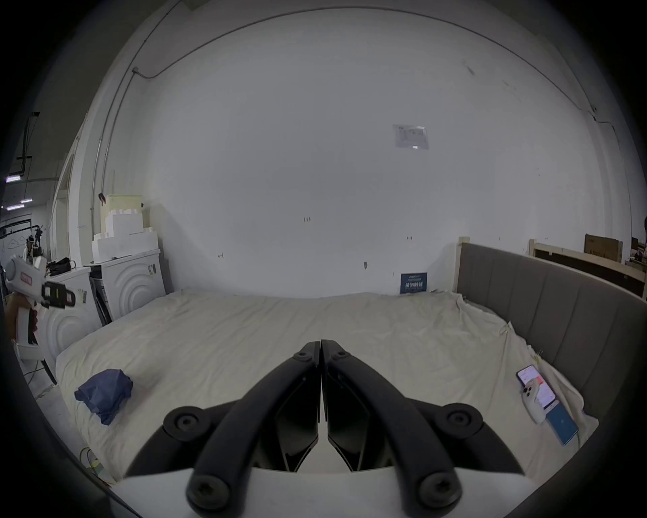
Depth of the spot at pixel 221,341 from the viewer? about 64.1 cm
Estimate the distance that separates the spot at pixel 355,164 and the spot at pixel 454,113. about 87.2 cm
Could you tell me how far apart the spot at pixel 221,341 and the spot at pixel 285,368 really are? about 73.8 cm
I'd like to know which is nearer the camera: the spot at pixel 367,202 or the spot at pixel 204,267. the spot at pixel 367,202
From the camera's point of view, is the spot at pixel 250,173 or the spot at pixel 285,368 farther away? the spot at pixel 250,173
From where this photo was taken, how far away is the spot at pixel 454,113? about 85.9 cm
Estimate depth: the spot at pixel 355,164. about 103.6 cm
